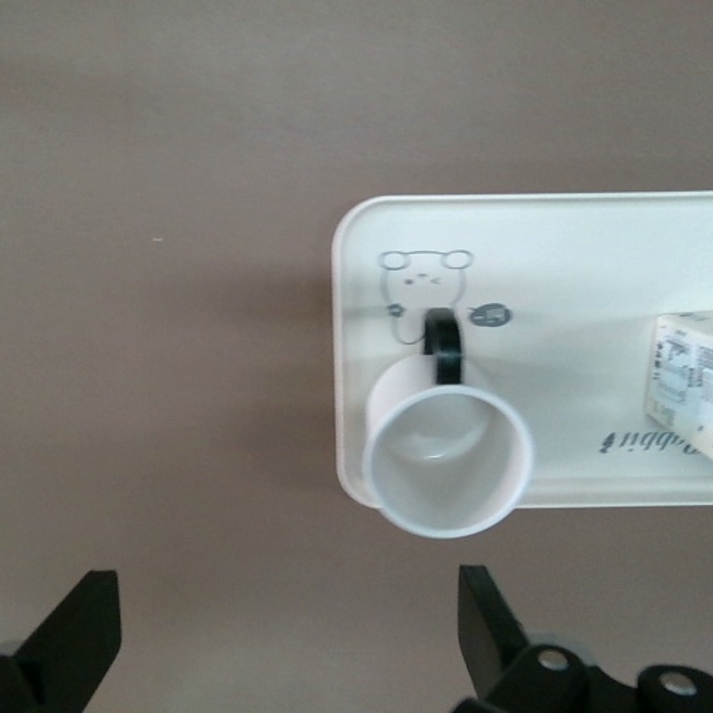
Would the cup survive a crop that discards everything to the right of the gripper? no
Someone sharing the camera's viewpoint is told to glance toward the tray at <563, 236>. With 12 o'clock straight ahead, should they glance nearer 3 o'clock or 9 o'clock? 3 o'clock
